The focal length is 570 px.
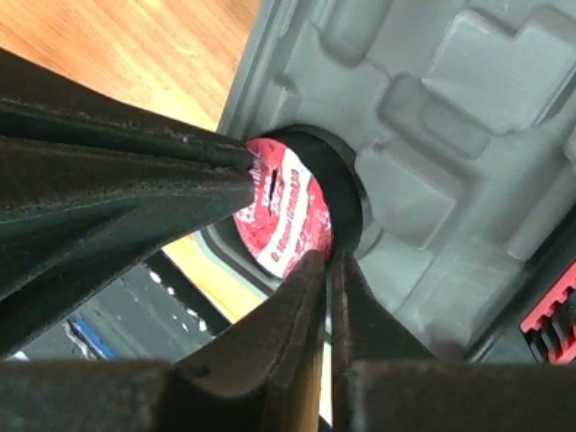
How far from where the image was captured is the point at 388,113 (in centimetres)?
14.2

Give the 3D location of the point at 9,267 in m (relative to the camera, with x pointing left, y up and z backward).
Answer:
(0.058, -0.011, -0.126)

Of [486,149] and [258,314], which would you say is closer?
[258,314]

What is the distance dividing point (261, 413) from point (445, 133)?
0.106 metres

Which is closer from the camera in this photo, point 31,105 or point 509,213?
point 31,105

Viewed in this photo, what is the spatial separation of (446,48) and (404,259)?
6.3 cm

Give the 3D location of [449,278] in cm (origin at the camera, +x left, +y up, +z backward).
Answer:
(-4.5, -1.7, -15.6)

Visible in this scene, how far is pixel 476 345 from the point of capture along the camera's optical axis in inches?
5.88

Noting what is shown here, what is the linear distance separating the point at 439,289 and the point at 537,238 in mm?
35

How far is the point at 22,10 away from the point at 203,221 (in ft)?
0.405

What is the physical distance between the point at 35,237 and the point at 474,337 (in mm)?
112

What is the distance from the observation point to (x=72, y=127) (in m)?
0.116

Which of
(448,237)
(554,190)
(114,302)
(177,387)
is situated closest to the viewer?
(177,387)

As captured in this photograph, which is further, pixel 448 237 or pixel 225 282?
pixel 225 282

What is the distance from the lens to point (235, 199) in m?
0.149

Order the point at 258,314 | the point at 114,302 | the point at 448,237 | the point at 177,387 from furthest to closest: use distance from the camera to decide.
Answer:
the point at 114,302, the point at 448,237, the point at 258,314, the point at 177,387

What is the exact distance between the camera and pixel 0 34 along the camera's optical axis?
8.93 inches

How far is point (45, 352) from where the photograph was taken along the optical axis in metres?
0.295

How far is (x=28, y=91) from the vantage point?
11.1 centimetres

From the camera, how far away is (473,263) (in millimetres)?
150

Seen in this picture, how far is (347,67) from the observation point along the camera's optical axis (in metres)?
0.143

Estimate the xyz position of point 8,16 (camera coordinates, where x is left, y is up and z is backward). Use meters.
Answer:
(0.104, 0.075, -0.221)
